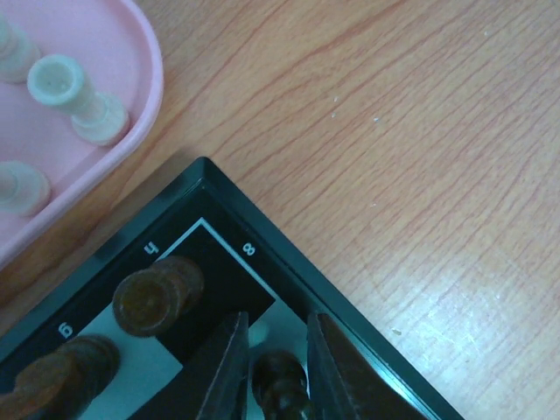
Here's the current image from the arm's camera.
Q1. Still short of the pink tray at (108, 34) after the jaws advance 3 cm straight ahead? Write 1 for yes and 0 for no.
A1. 1

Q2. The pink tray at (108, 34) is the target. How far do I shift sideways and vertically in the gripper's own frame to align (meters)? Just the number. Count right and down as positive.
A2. [-0.059, -0.078]

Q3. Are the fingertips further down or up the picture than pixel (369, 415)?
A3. up

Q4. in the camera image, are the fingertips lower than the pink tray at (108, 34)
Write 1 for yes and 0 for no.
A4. 1

